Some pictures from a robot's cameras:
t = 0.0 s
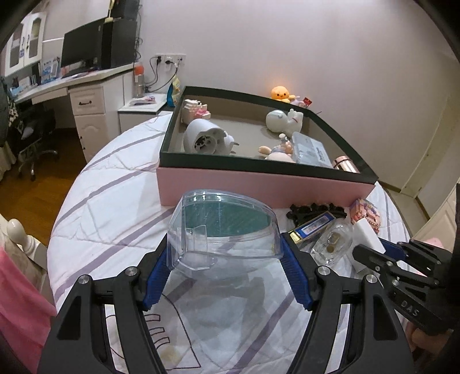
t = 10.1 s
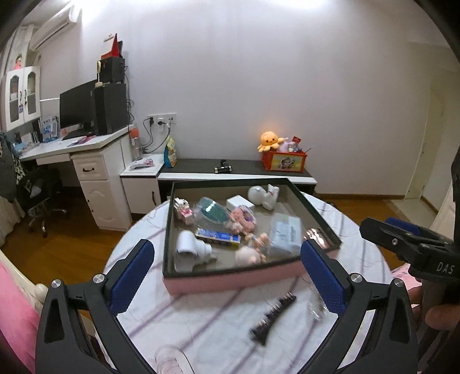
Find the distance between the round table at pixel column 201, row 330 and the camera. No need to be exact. About 7 inches
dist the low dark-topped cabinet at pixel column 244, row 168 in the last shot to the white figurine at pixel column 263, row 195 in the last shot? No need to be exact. About 38 inches
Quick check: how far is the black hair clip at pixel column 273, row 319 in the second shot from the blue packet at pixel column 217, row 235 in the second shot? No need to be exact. About 7 inches
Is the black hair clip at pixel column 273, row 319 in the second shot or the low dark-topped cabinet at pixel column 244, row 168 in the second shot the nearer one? The black hair clip
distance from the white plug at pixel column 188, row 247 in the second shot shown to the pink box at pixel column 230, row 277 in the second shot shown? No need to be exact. About 3 inches
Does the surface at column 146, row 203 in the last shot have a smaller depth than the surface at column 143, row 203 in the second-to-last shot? No
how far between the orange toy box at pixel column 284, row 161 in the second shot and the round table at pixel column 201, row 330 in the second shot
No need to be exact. About 51 inches
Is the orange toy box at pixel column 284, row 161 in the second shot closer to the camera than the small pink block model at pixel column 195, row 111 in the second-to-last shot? No
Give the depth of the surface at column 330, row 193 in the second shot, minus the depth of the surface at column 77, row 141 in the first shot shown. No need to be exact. 17 inches
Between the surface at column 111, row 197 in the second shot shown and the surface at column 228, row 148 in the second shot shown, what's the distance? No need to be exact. About 39 inches
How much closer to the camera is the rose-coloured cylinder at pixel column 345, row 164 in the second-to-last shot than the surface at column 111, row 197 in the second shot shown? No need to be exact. 33 inches
